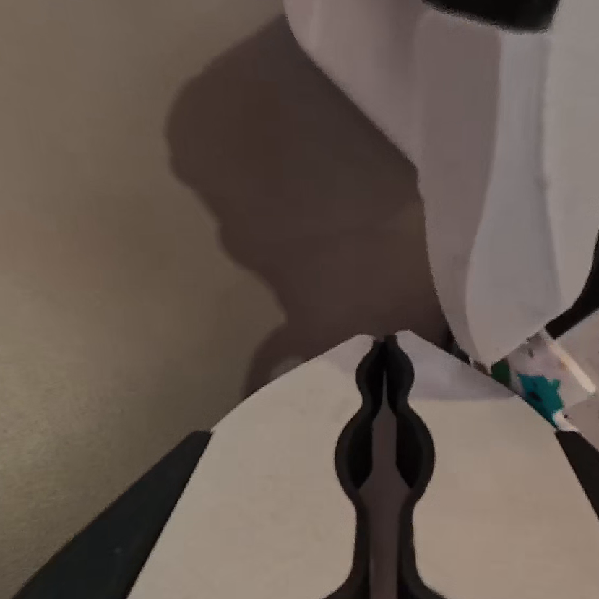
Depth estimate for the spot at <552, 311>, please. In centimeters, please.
about 8.0 cm

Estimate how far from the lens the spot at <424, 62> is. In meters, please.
about 0.064 m

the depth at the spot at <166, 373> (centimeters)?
about 15.2 cm

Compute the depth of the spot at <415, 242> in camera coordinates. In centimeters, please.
about 19.2 cm

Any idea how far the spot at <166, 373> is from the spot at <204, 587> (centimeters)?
about 8.7 cm

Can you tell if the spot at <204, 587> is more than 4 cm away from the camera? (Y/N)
Y

